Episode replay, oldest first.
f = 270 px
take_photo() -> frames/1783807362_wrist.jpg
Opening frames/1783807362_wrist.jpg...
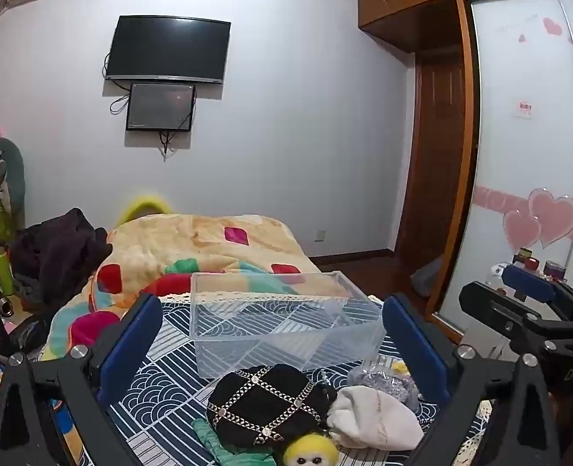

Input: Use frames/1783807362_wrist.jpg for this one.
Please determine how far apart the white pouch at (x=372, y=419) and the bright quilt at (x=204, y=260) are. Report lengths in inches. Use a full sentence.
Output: The straight-line distance between the white pouch at (x=372, y=419) and the bright quilt at (x=204, y=260) is 23.3 inches.
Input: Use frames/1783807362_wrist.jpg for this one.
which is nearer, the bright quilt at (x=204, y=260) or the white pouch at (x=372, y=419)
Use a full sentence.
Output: Between the bright quilt at (x=204, y=260) and the white pouch at (x=372, y=419), the one more in the foreground is the white pouch.
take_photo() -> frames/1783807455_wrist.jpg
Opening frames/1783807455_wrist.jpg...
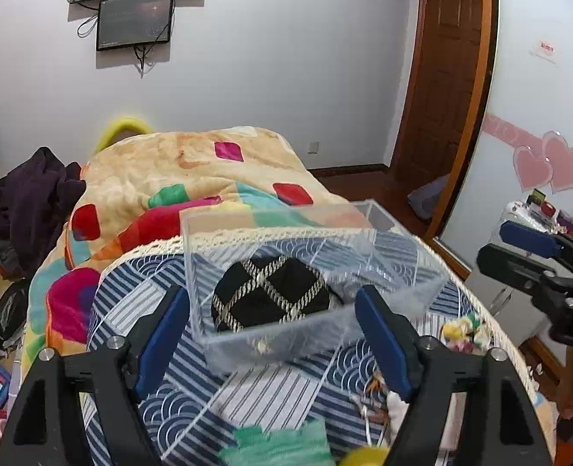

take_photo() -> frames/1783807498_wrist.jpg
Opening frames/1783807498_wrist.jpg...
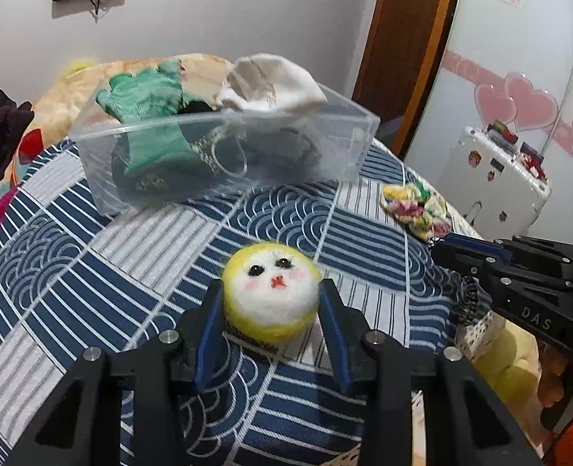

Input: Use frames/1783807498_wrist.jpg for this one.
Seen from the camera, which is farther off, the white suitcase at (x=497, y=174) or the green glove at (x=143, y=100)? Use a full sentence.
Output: Between the white suitcase at (x=497, y=174) and the green glove at (x=143, y=100), the object deeper in the scene is the white suitcase.
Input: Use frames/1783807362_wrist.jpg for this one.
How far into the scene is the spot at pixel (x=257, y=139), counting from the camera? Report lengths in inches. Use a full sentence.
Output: The image puts the spot at pixel (x=257, y=139) at a depth of 64.4 inches.
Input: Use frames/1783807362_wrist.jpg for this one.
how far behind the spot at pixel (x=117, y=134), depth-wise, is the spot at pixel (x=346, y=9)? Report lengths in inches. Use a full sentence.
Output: The spot at pixel (x=346, y=9) is farther from the camera than the spot at pixel (x=117, y=134) by 11.9 inches.
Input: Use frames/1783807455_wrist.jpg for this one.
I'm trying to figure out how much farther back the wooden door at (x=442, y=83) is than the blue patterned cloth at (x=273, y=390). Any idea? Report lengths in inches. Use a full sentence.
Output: The depth of the wooden door at (x=442, y=83) minus the depth of the blue patterned cloth at (x=273, y=390) comes out to 52.4 inches.
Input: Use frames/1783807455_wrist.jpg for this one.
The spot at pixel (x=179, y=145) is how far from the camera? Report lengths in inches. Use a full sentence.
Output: The camera is separated from the spot at pixel (x=179, y=145) by 27.4 inches.
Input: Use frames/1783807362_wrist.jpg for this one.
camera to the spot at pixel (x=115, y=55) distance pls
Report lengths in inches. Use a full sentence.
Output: The distance between the lens and the spot at pixel (x=115, y=55) is 40.3 inches.
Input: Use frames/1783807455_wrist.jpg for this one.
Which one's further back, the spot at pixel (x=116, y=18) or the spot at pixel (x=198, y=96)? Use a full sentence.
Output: Comparing the spot at pixel (x=198, y=96) and the spot at pixel (x=116, y=18), the more distant object is the spot at pixel (x=198, y=96).
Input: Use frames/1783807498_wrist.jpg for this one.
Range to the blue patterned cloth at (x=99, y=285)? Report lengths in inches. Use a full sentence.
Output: From where the picture was taken, the blue patterned cloth at (x=99, y=285) is about 5.2 inches away.
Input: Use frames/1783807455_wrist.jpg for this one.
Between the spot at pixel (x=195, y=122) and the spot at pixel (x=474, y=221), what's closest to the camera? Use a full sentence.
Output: Measured from the camera, the closer of the spot at pixel (x=195, y=122) and the spot at pixel (x=474, y=221) is the spot at pixel (x=474, y=221).
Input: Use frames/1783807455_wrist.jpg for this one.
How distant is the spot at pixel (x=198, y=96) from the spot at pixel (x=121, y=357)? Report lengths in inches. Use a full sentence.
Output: The vector from the spot at pixel (x=121, y=357) to the spot at pixel (x=198, y=96) has a length of 60.0 inches.
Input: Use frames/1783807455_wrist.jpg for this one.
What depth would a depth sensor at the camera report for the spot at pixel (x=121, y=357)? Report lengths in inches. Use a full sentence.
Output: The camera is separated from the spot at pixel (x=121, y=357) by 2.5 inches.
